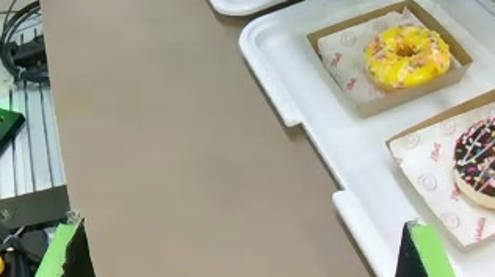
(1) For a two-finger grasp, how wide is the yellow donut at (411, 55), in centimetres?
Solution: 9.3 centimetres
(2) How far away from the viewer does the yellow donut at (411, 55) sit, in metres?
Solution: 0.590 metres
